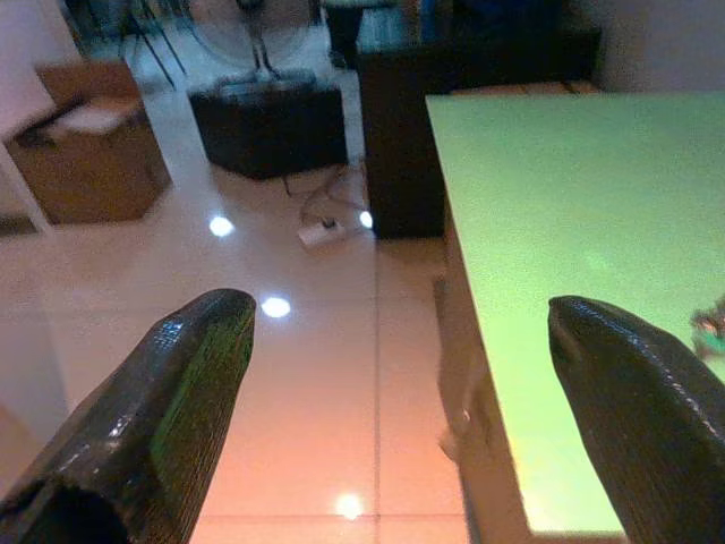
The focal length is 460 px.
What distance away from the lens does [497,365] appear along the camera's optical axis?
0.304 meters

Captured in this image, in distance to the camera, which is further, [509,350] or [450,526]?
[450,526]

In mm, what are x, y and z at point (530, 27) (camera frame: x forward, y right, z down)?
(1066, 382, -564)

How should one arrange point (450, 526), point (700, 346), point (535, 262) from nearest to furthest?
point (700, 346) → point (535, 262) → point (450, 526)

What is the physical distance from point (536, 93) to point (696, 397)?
1.043 metres

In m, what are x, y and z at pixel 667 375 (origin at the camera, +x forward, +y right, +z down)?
(0.068, 0.045, 0.015)

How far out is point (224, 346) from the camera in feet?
0.272

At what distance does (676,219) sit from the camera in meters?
0.422

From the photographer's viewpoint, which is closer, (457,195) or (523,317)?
(523,317)

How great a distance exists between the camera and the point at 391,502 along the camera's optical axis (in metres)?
0.797

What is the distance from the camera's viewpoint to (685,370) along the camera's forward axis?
69mm

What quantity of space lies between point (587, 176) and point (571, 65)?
661mm

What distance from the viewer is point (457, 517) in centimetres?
77.3

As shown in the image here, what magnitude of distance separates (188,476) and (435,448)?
85.7 centimetres

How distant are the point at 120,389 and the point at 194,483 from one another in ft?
0.066

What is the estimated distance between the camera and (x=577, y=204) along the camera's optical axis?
450 millimetres

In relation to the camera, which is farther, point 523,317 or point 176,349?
point 523,317

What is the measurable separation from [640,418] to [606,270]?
336 millimetres

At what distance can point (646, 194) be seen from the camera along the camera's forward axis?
1.505ft

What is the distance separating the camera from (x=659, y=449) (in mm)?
67

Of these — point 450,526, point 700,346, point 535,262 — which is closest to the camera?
point 700,346

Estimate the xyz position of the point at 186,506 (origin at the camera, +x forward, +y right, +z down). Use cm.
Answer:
(7.1, -2.8, 3.6)
